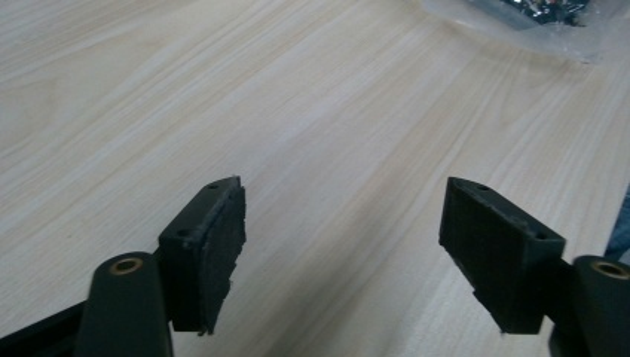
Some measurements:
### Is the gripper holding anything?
No, it's empty.

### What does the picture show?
Two black gripper jaws are open above a pale wood-grain surface, with part of a clear plastic bag at the top right.

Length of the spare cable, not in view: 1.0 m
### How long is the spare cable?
1.0 m

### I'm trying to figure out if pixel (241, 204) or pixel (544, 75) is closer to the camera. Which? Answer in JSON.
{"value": "pixel (241, 204)"}

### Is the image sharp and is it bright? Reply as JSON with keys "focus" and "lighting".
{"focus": "slightly soft", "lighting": "moderate, even indoor light"}

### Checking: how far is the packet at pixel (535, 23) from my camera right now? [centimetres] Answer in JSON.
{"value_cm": 21.6}

